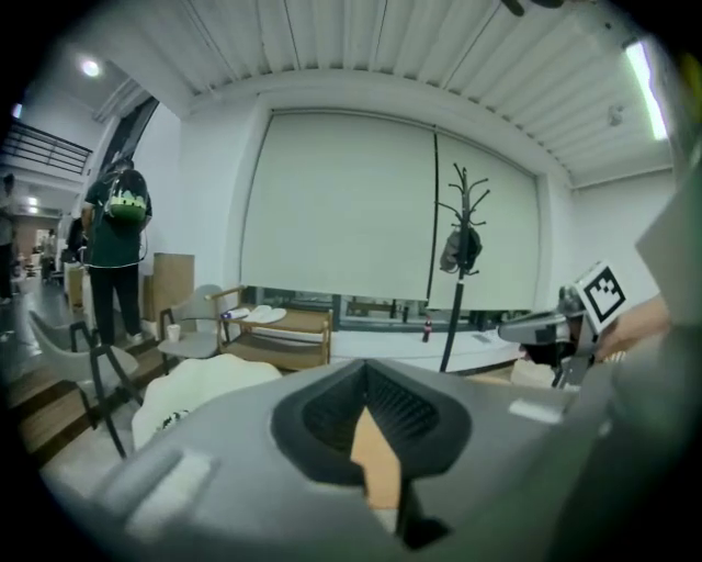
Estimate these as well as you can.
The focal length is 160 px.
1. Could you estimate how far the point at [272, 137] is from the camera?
Maybe 1.28 metres.
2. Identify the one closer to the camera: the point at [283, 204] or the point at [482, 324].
I'd say the point at [283, 204].
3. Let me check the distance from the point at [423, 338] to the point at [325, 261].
Looks like 1.12 metres.
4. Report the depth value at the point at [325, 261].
1.41 metres from the camera.
